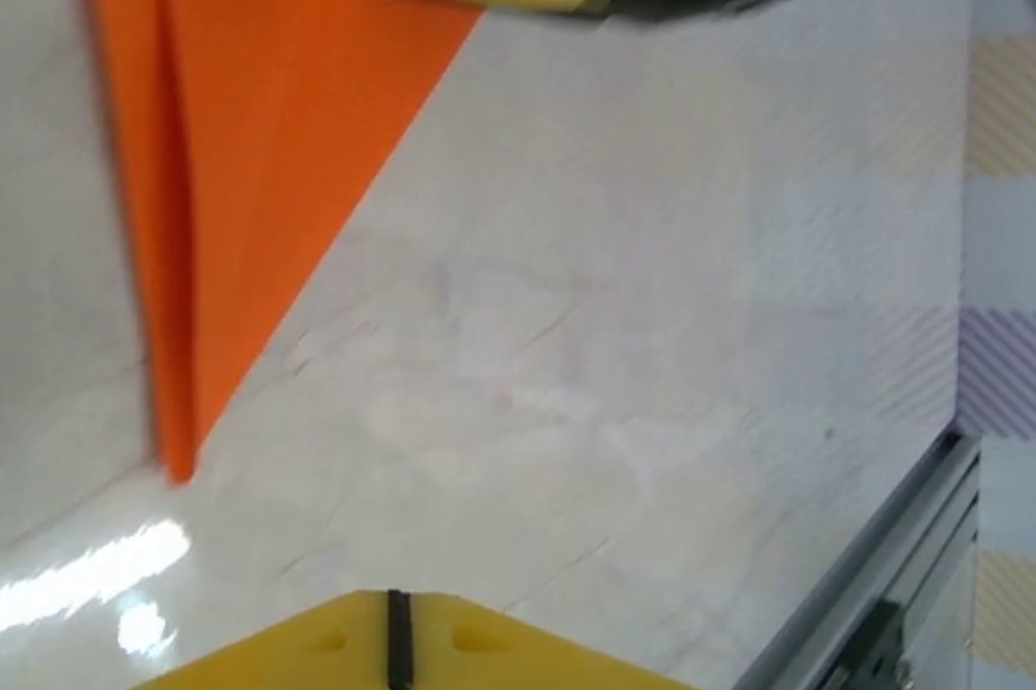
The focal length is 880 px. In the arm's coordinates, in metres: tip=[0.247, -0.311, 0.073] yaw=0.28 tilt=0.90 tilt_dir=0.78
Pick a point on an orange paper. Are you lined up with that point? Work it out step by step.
Orange paper: at (268, 76)
Going straight down, the gripper lands at: (118, 525)
Offset right in the image ≈ 0.027 m
Offset up in the image ≈ 0.069 m
Image right, in the arm's axes = (cos(yaw), sin(yaw)) = (cos(0.28), sin(0.28)) = (0.961, 0.276)
Image up, in the arm's axes = (-sin(yaw), cos(yaw)) = (-0.276, 0.961)
Move = offset right * image right + offset up * image up = 0.027 * (0.961, 0.276) + 0.069 * (-0.276, 0.961) = (0.007, 0.074) m
Target = tip + move = (0.247, -0.311) + (0.007, 0.074) = (0.254, -0.237) m
Distance to move = sqrt(0.007^2 + 0.074^2) = 0.074 m
Lined up (within 0.02 m)? 0.074 >= 0.02, so no
